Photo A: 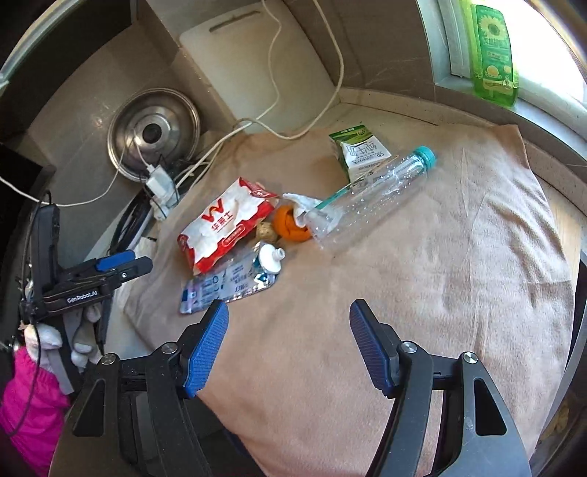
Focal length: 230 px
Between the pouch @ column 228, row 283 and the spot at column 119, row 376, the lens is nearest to the spot at column 119, row 376.
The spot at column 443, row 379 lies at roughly 5.8 cm from the camera.
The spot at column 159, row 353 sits 6.6 cm from the camera.
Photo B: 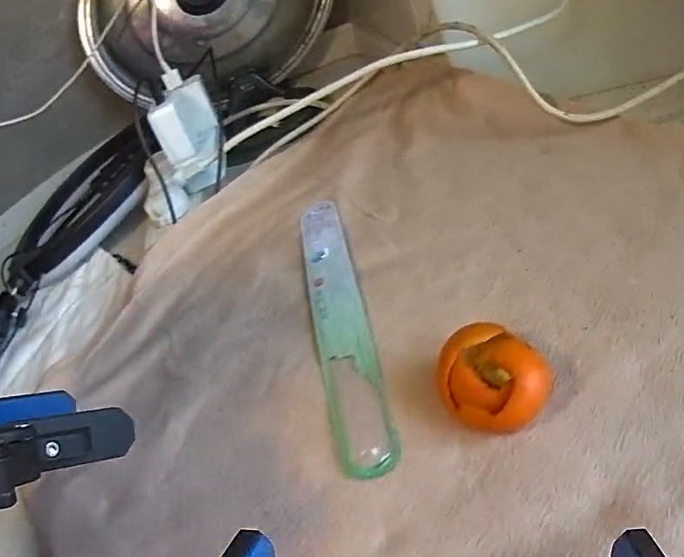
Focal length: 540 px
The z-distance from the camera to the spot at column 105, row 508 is 26.3 cm.
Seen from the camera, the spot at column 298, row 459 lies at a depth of 24.7 cm.
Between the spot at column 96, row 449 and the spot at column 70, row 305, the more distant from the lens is the spot at column 70, row 305.
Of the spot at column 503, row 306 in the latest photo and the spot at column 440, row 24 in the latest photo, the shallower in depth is the spot at column 503, row 306 in the latest photo.
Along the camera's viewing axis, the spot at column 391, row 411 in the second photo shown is 24.9 cm out.
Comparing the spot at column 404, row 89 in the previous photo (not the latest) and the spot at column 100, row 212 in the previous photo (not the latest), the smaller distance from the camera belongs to the spot at column 404, row 89 in the previous photo (not the latest).
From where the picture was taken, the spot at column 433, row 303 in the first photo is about 16.6 cm away.
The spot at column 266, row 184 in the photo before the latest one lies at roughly 38.3 cm from the camera.
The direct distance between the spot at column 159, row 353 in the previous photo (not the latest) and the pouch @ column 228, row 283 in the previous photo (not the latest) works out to 22.1 cm.
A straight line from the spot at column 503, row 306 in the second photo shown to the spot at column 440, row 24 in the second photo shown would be 24.5 cm long.
